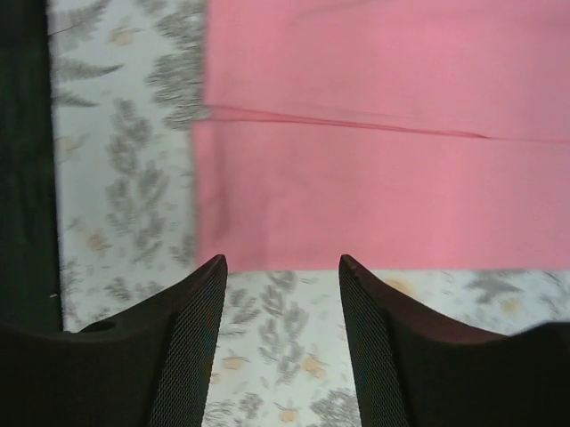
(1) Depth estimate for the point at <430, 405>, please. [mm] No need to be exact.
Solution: 61 millimeters.
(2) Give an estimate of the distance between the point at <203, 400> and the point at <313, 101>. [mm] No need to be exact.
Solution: 194 millimeters.
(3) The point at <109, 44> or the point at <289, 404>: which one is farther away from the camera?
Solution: The point at <289, 404>.
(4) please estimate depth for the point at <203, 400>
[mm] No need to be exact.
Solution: 111 millimeters.
